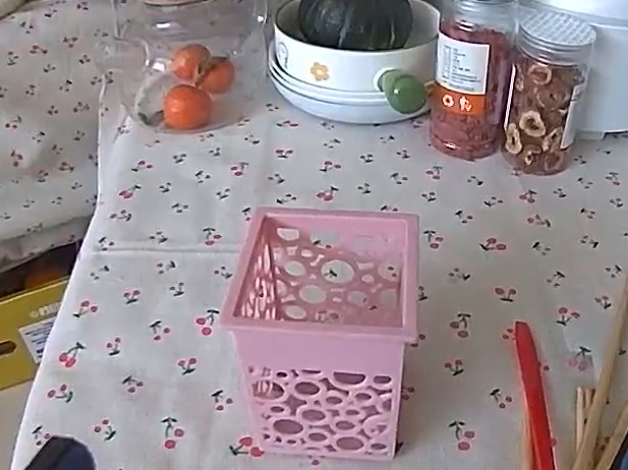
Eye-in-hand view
Check whether the pink perforated utensil holder near (323, 290) measures more than 57 mm from side to side. -> yes
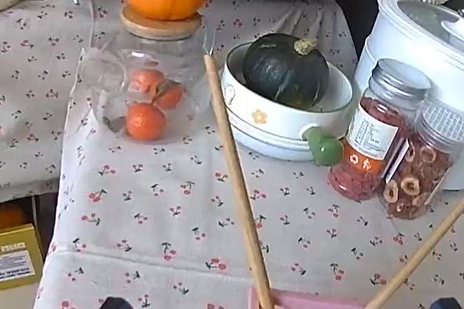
Check whether the squash near (284, 66) measures more than 47 mm from side to side. -> yes
